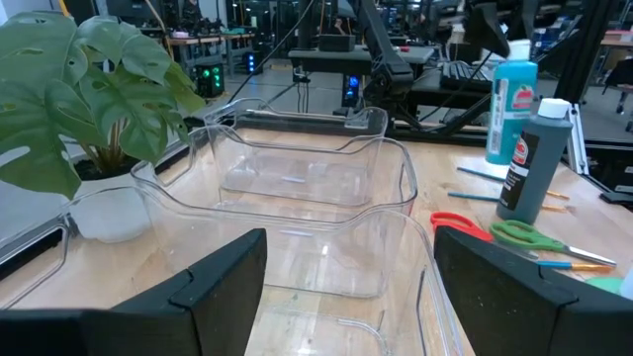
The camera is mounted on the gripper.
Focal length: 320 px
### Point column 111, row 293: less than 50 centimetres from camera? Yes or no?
Yes.

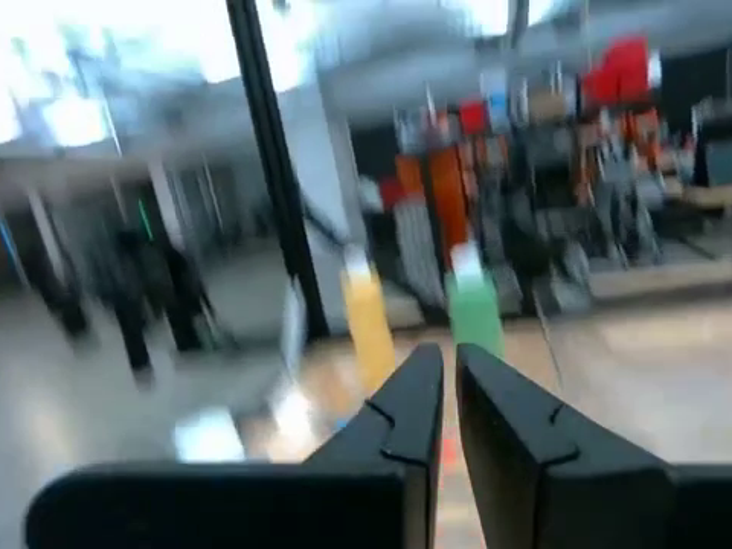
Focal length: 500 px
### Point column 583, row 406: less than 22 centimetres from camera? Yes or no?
No.

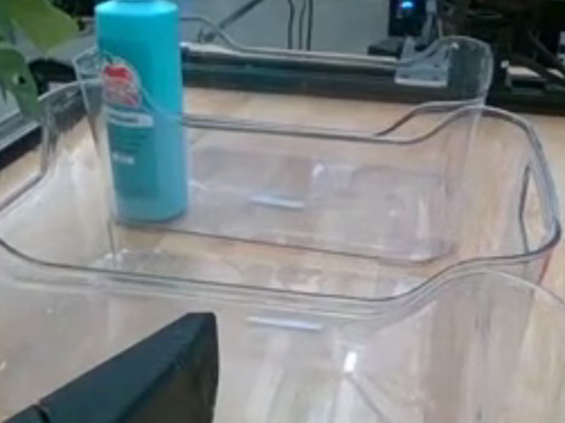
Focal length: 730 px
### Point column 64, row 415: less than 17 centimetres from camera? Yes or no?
Yes.

